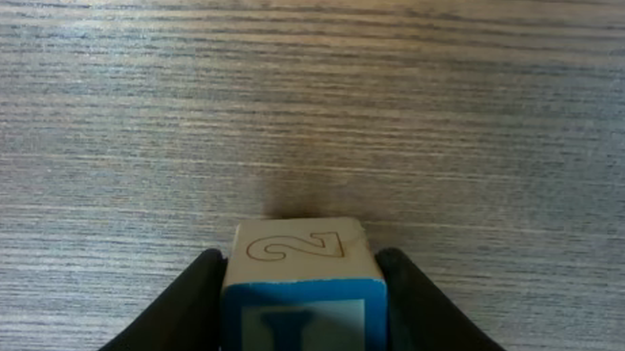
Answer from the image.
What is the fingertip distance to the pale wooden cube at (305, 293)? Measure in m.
0.017 metres
